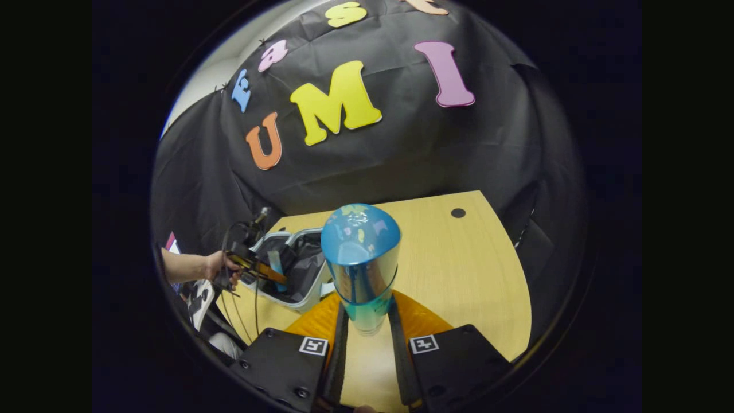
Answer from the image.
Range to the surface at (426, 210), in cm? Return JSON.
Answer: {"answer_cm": 66.9}
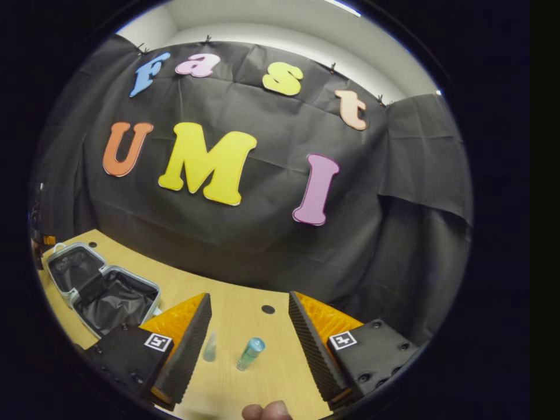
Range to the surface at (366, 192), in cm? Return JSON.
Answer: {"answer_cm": 84.2}
